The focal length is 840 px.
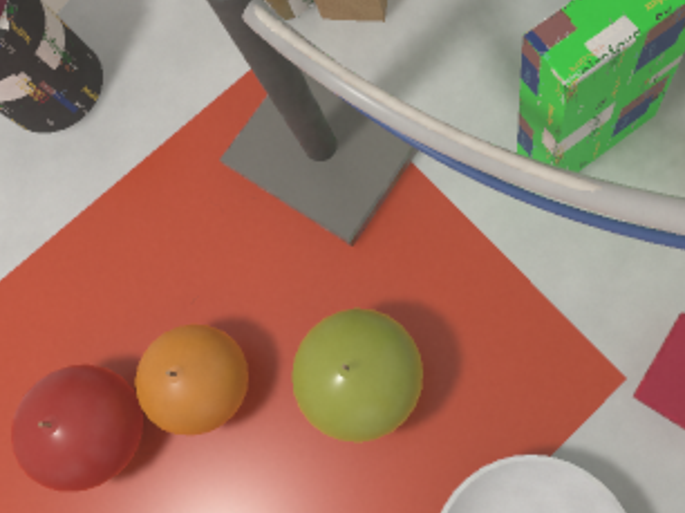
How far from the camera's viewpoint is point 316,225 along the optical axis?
1.876 ft

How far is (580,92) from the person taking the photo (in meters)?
0.40

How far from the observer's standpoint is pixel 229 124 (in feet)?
1.97

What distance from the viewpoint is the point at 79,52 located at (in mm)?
586

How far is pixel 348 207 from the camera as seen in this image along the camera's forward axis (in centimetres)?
55.5

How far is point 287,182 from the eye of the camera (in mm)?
566

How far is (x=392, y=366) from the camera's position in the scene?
0.48m

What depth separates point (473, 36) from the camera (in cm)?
58.3
